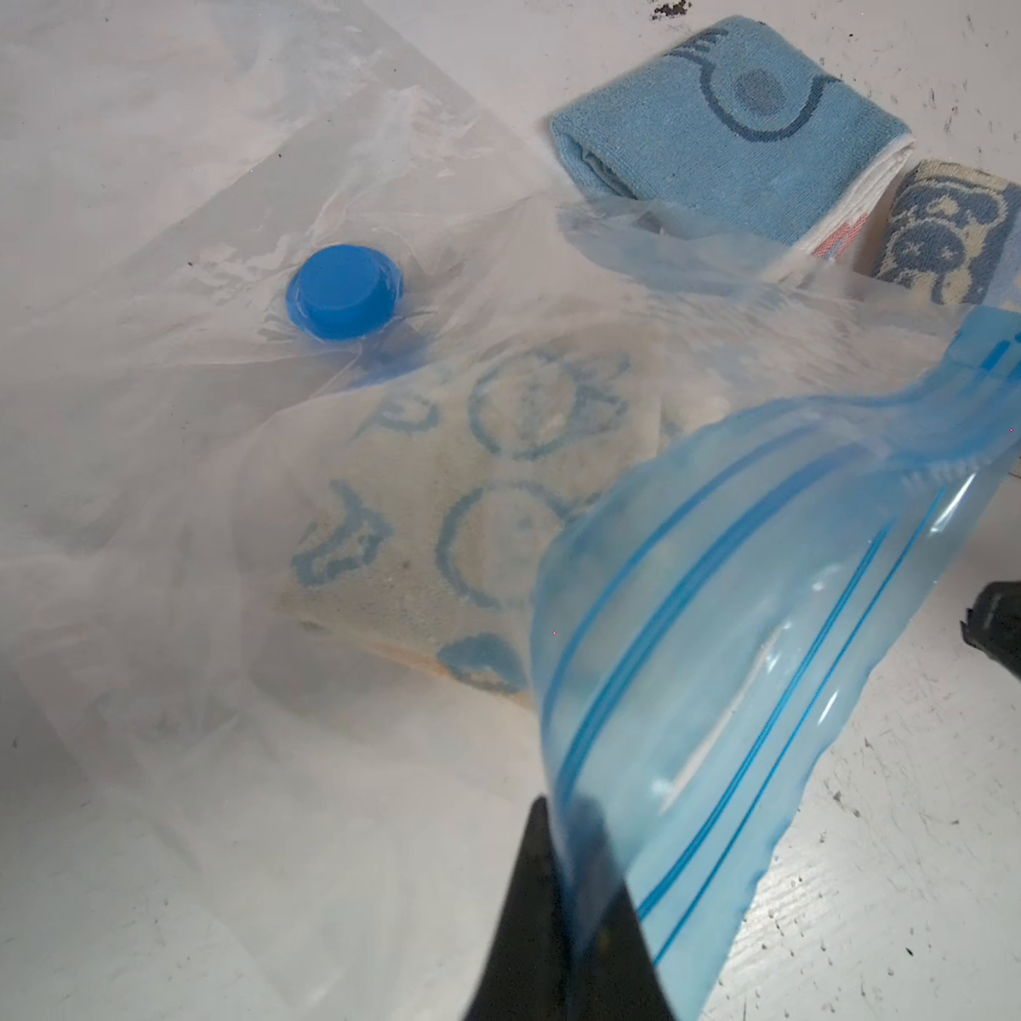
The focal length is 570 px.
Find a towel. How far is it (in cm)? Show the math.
Location: (731, 133)
Endpoints: (599, 89), (901, 168)
Size in pixels = sqrt((901 - 599)^2 + (168 - 89)^2) = 312 px
Physical size: about 15.9 cm
Depth = focal length * physical size / size in pixels = 570 * 15.9 / 312 = 29.0 cm
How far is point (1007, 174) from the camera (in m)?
0.34
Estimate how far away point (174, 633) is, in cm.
23.0
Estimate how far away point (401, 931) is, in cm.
21.4
